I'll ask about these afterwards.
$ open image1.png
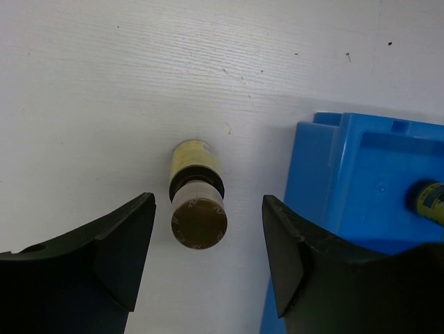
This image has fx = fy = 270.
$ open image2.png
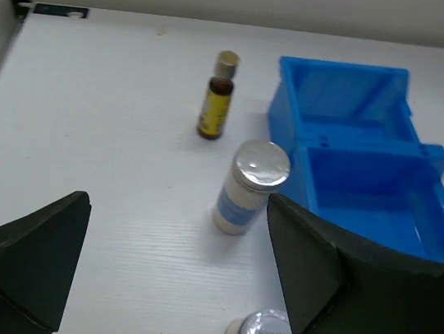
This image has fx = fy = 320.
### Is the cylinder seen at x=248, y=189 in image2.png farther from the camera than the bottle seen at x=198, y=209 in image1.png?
yes

